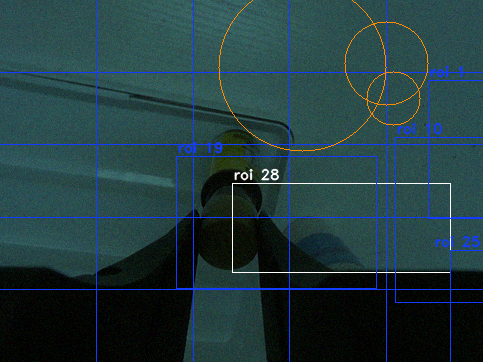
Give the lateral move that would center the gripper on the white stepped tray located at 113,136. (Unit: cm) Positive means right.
-10.7

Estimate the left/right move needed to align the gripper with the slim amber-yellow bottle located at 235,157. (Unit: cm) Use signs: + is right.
0.2

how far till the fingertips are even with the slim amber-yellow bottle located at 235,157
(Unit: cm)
5.5

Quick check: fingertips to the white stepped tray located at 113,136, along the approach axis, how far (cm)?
11.4

